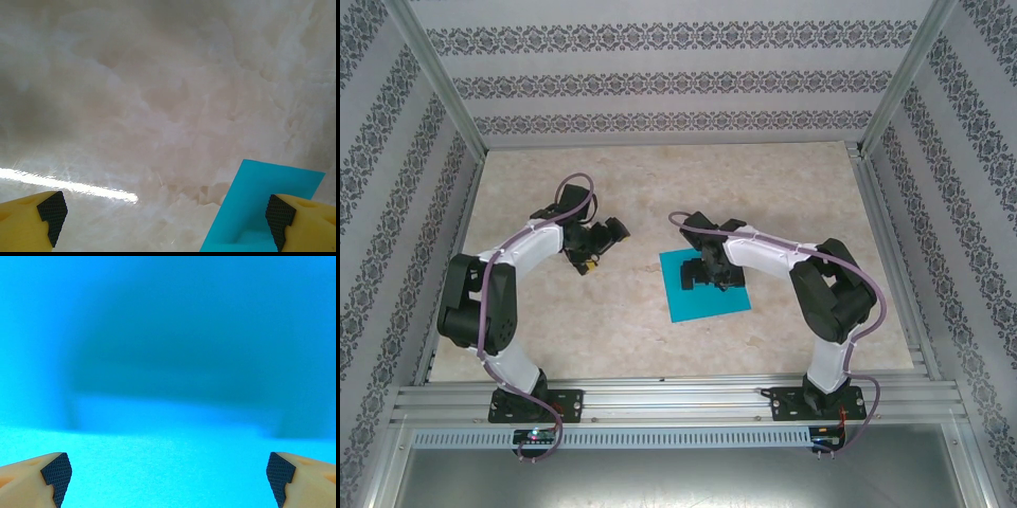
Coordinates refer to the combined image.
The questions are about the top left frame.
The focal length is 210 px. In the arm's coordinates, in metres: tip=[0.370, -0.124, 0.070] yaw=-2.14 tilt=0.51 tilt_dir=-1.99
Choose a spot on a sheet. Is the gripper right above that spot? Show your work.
Sheet: pixel (257, 205)
Where the gripper would land: (126, 151)
Offset right in the picture: about 0.154 m
Offset up in the picture: about -0.111 m
Picture right, in the arm's axes = (cos(yaw), sin(yaw)) = (cos(-2.14), sin(-2.14)) = (-0.539, -0.842)
Picture up, in the arm's axes = (-sin(yaw), cos(yaw)) = (0.842, -0.539)
Move = offset right * picture right + offset up * picture up = 0.154 * (-0.539, -0.842) + (-0.111) * (0.842, -0.539) = (-0.176, -0.070) m
Goal = tip + move = (0.370, -0.124) + (-0.176, -0.070) = (0.194, -0.194) m
Length of the move = sqrt((-0.176)^2 + (-0.070)^2) = 0.189 m
Lined up (within 0.02 m)? 0.189 >= 0.02, so no
